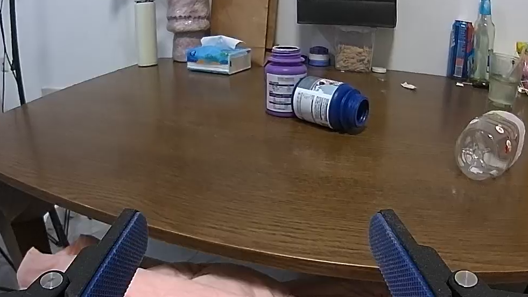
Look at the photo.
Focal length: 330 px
[request] Next: overall length of the purple jar. (in centimetres)
[reply] 10.2
[request] 3 centimetres: is the purple jar wider than that?
[reply] Yes.
[request] Which has more distance from the camera: the purple jar or the tissue box?
[reply] tissue box
[request] What's the spatial distance between the tissue box at column 220, row 55 and the purple jar at column 286, row 68 in centimetres?
[reply] 33.7
